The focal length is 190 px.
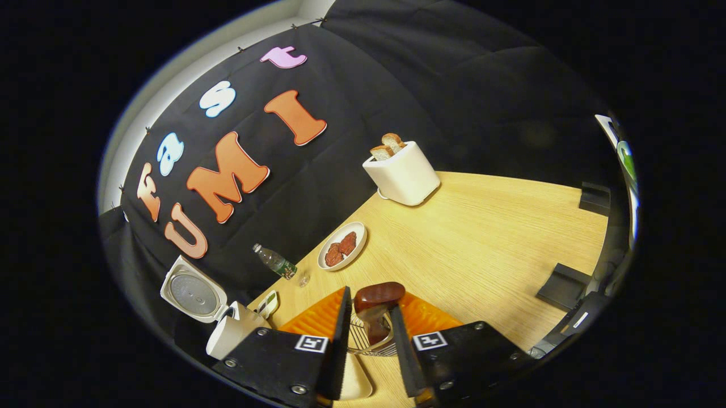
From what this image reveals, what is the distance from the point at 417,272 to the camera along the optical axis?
300 mm

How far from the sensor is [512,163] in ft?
1.918

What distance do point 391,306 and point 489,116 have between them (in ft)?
2.681

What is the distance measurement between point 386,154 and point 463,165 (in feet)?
2.064

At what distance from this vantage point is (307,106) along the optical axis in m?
0.635

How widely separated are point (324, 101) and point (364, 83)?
0.223m

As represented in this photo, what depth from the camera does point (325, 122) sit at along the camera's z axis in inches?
26.67

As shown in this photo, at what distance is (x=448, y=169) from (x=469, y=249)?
30.22 inches

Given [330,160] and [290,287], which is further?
[330,160]

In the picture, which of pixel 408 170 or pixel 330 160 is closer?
pixel 408 170

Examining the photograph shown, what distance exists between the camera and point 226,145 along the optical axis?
0.560 metres

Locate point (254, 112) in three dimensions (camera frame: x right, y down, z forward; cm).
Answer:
(-47.9, -47.2, 57.2)

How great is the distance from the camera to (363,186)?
0.805 metres

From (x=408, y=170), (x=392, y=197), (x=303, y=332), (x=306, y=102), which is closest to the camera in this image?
(x=303, y=332)

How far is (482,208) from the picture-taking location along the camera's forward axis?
0.308 m

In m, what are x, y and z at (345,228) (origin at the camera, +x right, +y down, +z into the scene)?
(-0.071, 0.079, 0.629)

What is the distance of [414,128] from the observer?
0.805 meters
